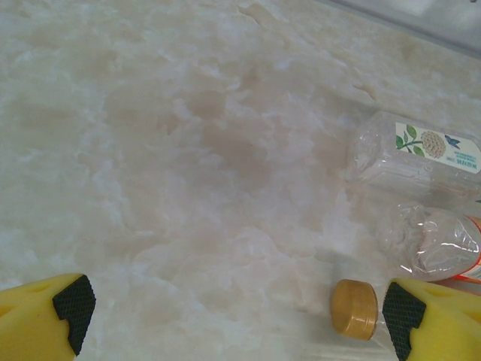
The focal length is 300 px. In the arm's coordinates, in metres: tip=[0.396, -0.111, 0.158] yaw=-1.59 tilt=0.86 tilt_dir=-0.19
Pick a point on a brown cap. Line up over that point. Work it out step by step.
Brown cap: pixel (355, 300)
Spot straight below the gripper: (200, 297)
Gap right in the picture ≈ 0.103 m
Gap up in the picture ≈ -0.002 m
Picture right, in the arm's axes = (cos(yaw), sin(yaw)) = (cos(-1.59), sin(-1.59)) = (-0.019, -1.000)
Picture up, in the arm's axes = (-sin(yaw), cos(yaw)) = (1.000, -0.019)
Move = gap right · picture right + gap up · picture up = 0.103 · (-0.019, -1.000) + (-0.002) · (1.000, -0.019) = (-0.004, -0.103) m
Goal = tip + move = (0.396, -0.111) + (-0.004, -0.103) = (0.392, -0.214) m
Length of the move = √((-0.004)² + (-0.103)²) = 0.103 m
Already lined up (within 0.02 m)? 0.103 ≥ 0.02, so no
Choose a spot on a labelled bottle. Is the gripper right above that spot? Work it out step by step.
Labelled bottle: pixel (418, 161)
Spot straight below the gripper: (200, 297)
Gap right in the picture ≈ 0.163 m
Gap up in the picture ≈ 0.101 m
Picture right, in the arm's axes = (cos(yaw), sin(yaw)) = (cos(-1.59), sin(-1.59)) = (-0.019, -1.000)
Picture up, in the arm's axes = (-sin(yaw), cos(yaw)) = (1.000, -0.019)
Move = gap right · picture right + gap up · picture up = 0.163 · (-0.019, -1.000) + 0.101 · (1.000, -0.019) = (0.098, -0.165) m
Goal = tip + move = (0.396, -0.111) + (0.098, -0.165) = (0.494, -0.276) m
Length of the move = √(0.098² + (-0.165)²) = 0.192 m
Lined up (within 0.02 m)? 0.192 ≥ 0.02, so no
